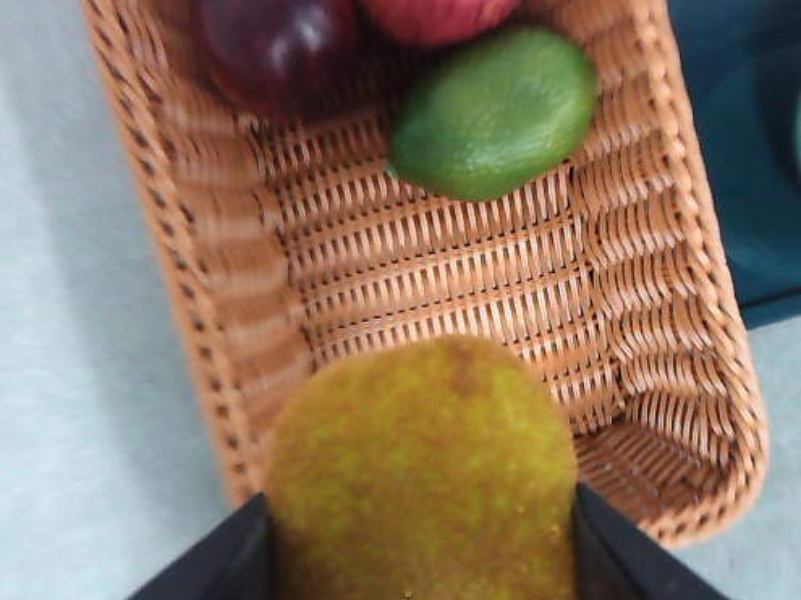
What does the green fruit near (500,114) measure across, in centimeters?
About 5.2 centimeters, judging by the image.
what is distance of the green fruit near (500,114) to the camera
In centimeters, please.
I'd estimate 26.1 centimeters.
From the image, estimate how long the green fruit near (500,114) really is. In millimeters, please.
I'd say 81 millimeters.
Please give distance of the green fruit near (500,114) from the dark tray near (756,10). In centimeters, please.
About 15.0 centimeters apart.
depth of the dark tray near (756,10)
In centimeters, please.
It's roughly 32.5 centimeters from the lens.
